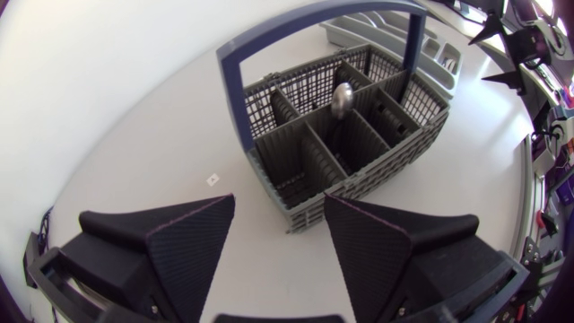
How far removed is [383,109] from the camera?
0.704ft

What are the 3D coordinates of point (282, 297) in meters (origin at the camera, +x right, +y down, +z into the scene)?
(0.005, 0.181, 0.195)

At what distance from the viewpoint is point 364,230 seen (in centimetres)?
6.3

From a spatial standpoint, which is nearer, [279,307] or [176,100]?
[279,307]

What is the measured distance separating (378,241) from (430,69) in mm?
484

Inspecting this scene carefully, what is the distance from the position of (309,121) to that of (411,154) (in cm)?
12.8

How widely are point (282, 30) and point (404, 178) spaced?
10.22 inches

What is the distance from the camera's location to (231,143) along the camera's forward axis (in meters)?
0.33

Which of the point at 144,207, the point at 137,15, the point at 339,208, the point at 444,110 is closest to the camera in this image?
the point at 339,208

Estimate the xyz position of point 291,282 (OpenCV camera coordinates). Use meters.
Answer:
(0.016, 0.163, 0.205)

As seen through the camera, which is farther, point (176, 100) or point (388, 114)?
point (176, 100)

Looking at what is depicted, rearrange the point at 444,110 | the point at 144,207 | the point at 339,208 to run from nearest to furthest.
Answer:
1. the point at 339,208
2. the point at 444,110
3. the point at 144,207

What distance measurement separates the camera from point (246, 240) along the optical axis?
24.2cm

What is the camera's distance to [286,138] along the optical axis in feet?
0.66

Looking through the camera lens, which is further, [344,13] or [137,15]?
[137,15]

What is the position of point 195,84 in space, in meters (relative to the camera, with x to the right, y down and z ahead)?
(-0.201, -0.150, 0.452)

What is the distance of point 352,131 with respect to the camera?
21.5 centimetres

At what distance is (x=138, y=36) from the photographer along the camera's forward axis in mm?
375

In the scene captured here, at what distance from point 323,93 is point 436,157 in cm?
21.6

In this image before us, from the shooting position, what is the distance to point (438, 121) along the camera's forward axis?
170 millimetres

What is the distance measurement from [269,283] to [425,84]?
312 millimetres

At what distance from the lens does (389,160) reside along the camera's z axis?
0.17 m

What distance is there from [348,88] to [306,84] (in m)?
0.07
